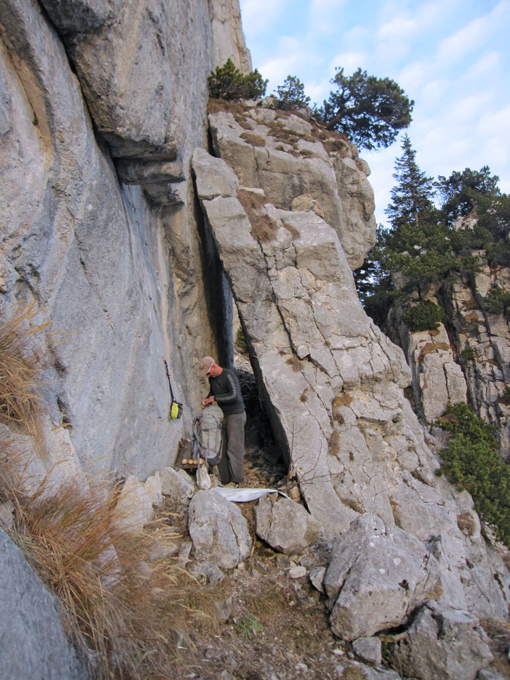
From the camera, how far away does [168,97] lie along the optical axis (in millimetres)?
7477

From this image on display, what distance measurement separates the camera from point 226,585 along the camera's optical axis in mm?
5844

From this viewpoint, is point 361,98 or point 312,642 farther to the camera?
point 361,98

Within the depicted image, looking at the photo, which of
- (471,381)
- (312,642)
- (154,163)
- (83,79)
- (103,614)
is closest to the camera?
(103,614)

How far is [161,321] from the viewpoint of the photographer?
9.80 metres

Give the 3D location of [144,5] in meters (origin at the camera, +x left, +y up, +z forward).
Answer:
(1.53, 4.62, 6.75)

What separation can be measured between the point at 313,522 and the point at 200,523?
5.55 ft

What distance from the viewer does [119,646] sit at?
366 cm

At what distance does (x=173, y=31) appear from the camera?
9.02 m

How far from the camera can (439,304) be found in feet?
85.1

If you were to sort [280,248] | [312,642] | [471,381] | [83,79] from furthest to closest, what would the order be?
1. [471,381]
2. [280,248]
3. [83,79]
4. [312,642]

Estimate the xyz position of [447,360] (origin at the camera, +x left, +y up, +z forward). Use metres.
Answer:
(-8.93, -0.93, 22.72)

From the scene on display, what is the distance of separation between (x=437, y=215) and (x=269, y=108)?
15639 mm

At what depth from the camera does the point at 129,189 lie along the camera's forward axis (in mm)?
8305

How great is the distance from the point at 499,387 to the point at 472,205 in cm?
1326

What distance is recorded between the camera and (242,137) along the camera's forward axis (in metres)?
14.9

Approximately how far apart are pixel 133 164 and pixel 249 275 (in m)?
4.81

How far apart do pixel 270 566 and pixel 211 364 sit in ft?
14.7

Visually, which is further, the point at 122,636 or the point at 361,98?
the point at 361,98

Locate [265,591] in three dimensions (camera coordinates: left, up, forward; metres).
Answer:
(-0.13, -3.02, 5.88)

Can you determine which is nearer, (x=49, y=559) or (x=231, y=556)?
(x=49, y=559)

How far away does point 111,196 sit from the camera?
6.97m

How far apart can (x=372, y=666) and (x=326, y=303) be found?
842cm
